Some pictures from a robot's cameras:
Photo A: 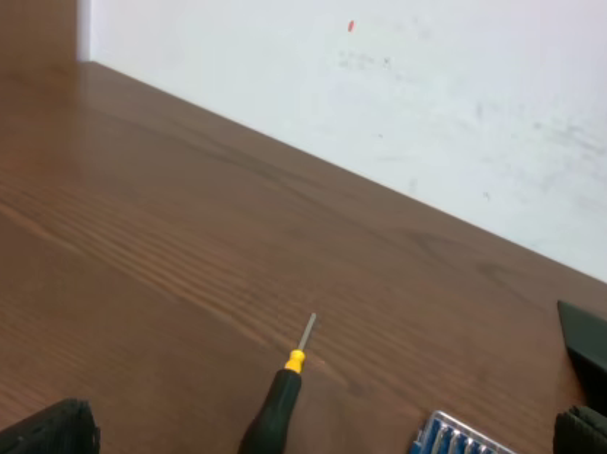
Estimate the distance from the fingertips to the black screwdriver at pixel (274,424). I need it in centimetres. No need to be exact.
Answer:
18
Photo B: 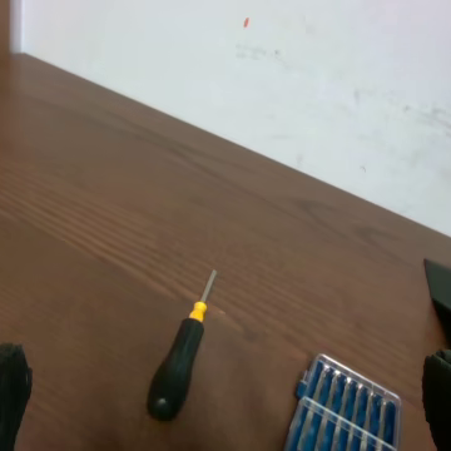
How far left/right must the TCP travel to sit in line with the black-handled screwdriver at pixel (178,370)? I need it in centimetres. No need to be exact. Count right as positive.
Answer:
-3
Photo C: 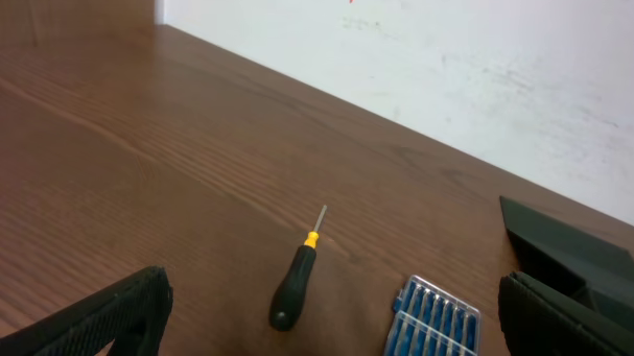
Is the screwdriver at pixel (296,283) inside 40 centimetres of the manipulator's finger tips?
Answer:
yes
